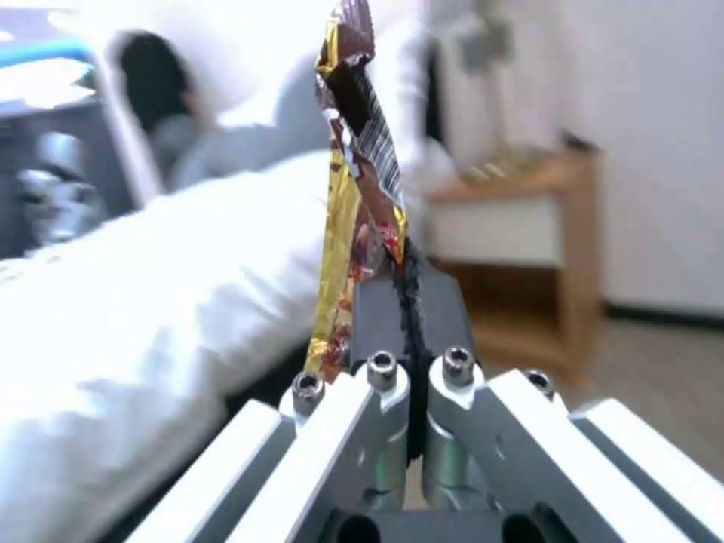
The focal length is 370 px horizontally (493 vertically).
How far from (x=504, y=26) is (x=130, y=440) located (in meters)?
1.24

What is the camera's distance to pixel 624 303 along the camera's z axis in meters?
1.14

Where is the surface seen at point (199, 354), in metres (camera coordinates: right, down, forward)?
(-0.299, 0.109, 0.659)

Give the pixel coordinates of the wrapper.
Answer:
(351,188)

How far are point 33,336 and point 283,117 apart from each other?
955mm

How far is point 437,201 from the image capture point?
1.09m

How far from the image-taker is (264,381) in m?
0.82

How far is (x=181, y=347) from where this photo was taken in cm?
64.3

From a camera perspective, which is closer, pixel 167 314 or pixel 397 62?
pixel 167 314

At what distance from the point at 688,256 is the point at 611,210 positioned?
0.20 meters

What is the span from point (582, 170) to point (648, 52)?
262mm

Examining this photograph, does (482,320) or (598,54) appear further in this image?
(482,320)

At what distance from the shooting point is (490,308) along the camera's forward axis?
129.1 centimetres

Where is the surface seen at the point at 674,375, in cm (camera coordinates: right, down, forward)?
(78.4, 19.2, 93.3)

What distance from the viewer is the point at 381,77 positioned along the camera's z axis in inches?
48.83

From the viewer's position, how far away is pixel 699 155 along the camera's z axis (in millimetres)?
924

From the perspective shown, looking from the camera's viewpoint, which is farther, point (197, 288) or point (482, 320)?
point (482, 320)

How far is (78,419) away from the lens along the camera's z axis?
0.55 metres
